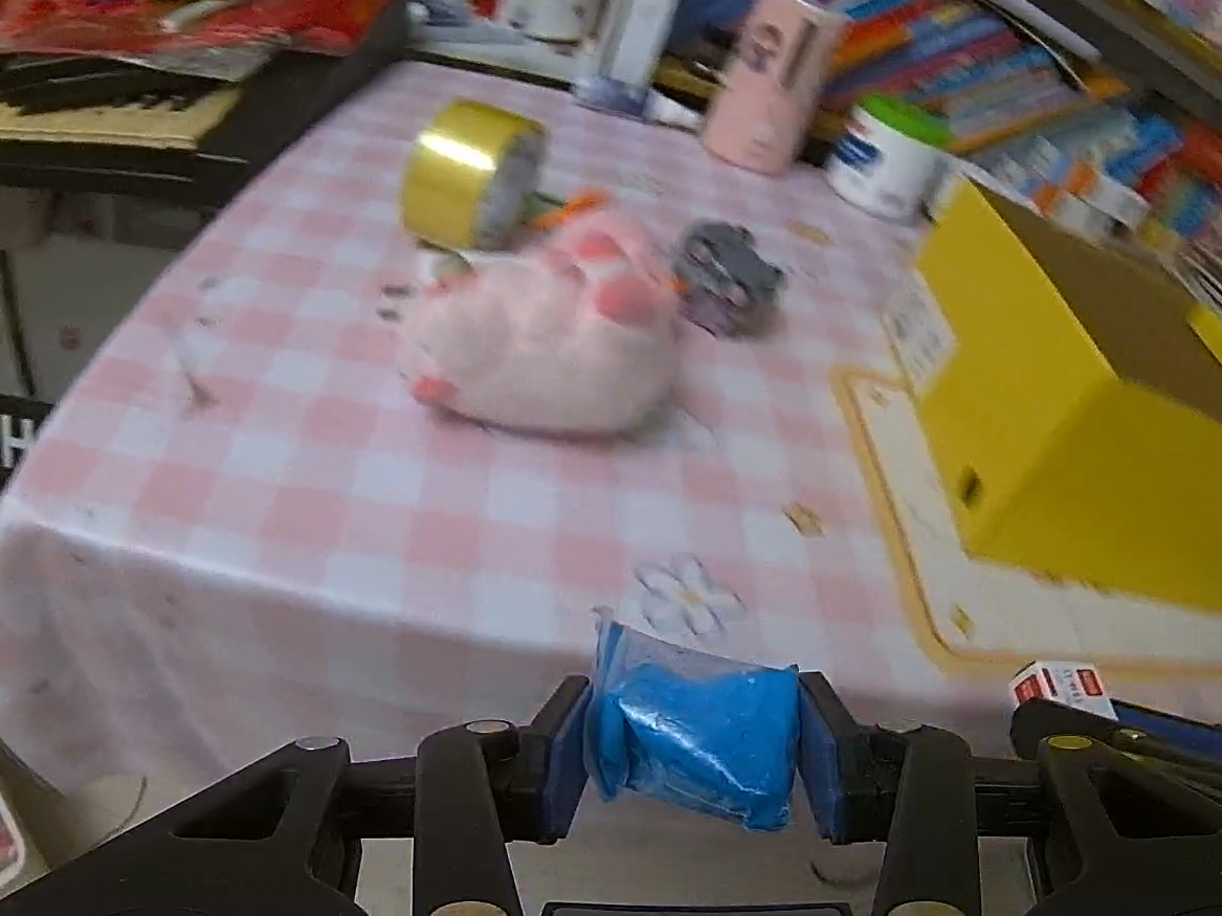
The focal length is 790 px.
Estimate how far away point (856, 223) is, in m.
0.649
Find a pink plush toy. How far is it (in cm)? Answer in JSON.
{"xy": [554, 336], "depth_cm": 28.0}
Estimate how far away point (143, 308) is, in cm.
29.4
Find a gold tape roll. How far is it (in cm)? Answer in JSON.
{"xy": [473, 165], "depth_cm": 34.6}
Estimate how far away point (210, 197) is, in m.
0.407
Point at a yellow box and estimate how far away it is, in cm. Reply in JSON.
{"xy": [1107, 436], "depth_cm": 31.2}
